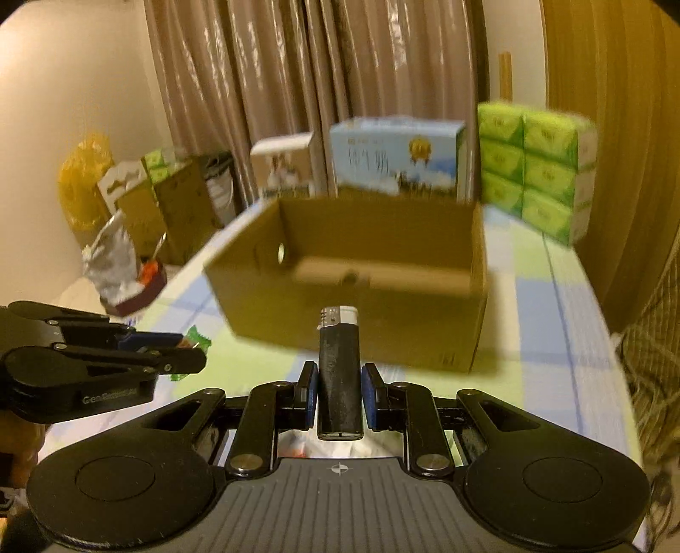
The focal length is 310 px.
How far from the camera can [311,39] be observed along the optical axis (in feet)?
3.785

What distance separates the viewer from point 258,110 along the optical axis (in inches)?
57.71

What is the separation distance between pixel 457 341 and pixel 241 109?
1.704 meters

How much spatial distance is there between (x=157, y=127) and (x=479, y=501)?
7.825 feet

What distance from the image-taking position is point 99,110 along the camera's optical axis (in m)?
1.233

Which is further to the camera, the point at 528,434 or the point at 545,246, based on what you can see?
the point at 545,246

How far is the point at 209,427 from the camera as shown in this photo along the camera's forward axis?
73 millimetres

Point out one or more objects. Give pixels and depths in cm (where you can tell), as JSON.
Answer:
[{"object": "box", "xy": [403, 326], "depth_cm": 33.4}, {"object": "black lighter", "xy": [340, 370], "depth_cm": 13.0}, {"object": "candy", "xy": [194, 340]}]

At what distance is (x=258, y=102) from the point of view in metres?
1.437

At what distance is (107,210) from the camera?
121.1 cm

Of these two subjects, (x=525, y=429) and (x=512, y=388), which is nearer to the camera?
(x=525, y=429)

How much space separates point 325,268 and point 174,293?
312mm

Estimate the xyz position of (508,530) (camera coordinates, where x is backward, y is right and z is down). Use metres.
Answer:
(-0.035, 0.028, 0.038)

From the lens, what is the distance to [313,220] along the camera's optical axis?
1.772ft

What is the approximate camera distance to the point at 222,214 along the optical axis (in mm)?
1644

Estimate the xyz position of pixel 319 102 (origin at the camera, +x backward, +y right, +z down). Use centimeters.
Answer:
(-135.6, -9.0, -94.3)

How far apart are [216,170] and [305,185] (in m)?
1.076
